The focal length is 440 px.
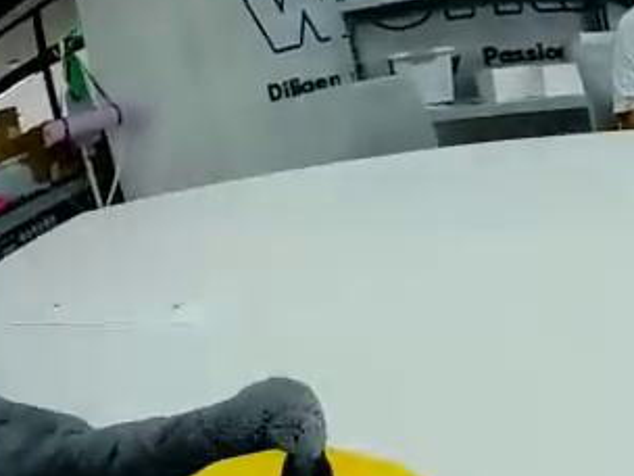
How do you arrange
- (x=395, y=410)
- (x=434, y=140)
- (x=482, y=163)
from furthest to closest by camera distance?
(x=434, y=140) > (x=482, y=163) > (x=395, y=410)

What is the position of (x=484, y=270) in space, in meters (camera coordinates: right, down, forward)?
(0.149, 0.029, 0.370)

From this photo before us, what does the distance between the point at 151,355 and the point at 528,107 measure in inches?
72.69

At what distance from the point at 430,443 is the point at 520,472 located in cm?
5.2

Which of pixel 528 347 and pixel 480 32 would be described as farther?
pixel 480 32

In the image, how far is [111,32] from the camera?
2371 millimetres

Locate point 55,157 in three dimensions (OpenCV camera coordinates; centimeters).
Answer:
(-172.7, -53.5, 251.7)

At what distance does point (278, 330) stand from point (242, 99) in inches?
96.66

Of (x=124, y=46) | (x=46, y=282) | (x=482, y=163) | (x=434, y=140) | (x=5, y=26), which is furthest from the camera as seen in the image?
(x=5, y=26)

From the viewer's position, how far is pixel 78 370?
13.59 inches

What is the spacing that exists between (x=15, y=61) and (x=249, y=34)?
2.700 m

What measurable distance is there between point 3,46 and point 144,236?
4233mm

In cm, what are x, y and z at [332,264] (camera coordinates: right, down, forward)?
(1.6, 2.7, 45.6)

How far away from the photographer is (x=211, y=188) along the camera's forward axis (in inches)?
38.74

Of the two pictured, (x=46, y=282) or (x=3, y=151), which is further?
(x=3, y=151)

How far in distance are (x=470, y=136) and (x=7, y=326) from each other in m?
2.350

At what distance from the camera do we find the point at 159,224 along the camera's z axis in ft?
2.571

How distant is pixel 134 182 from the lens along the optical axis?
2.722 m

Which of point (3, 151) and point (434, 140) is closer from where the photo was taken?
point (434, 140)

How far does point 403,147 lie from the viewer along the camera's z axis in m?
1.384

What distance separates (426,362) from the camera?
274 mm

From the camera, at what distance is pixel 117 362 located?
34.9 centimetres

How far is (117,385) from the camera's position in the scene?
317 millimetres
